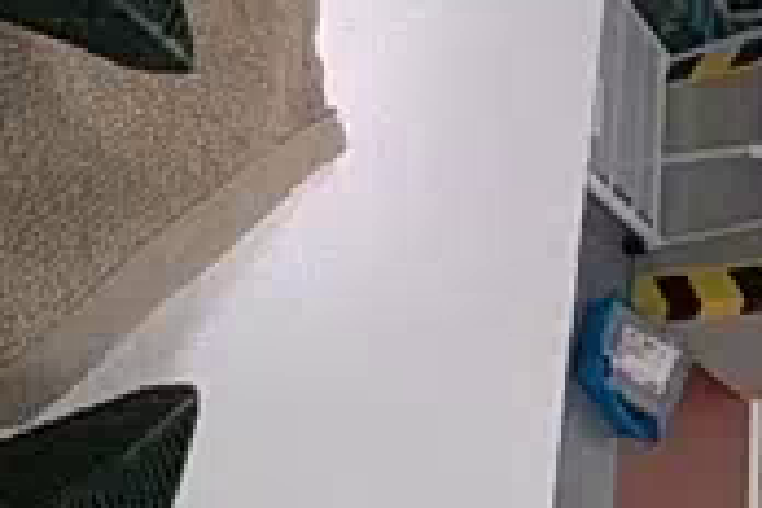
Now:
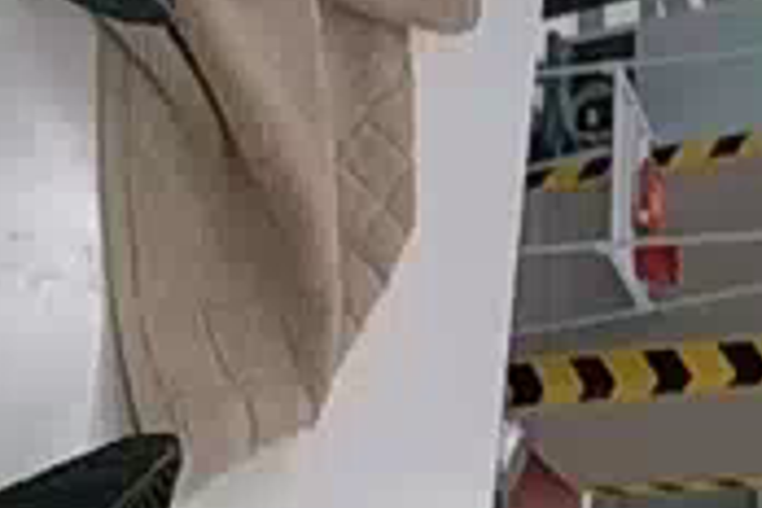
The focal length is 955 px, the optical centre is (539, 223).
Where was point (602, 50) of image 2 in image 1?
out of view
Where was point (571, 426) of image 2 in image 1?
[734, 340]
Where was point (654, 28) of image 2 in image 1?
out of view
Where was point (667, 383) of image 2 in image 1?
out of view
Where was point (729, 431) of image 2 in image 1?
out of view
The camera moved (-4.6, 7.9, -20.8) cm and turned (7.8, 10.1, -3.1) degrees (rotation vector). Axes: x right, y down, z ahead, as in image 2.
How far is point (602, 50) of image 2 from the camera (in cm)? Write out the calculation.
In image 1: out of view, so can't triangulate
Depth ≈ 298.9 cm
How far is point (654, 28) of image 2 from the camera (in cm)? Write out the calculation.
In image 1: out of view, so can't triangulate
Depth ≈ 295.7 cm
